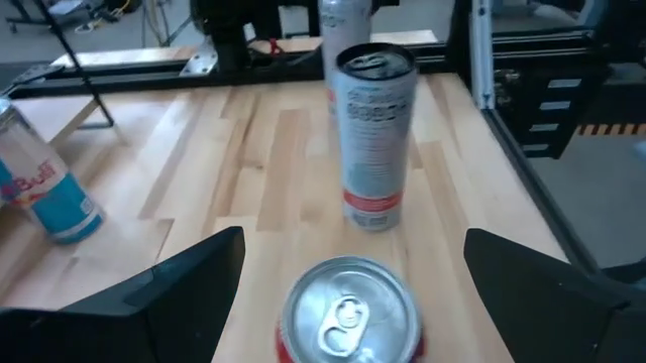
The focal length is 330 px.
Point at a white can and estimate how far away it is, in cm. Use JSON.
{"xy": [375, 81], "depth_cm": 20.0}
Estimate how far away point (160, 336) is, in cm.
6.2
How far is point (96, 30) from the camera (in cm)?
324.9
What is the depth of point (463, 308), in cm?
24.8
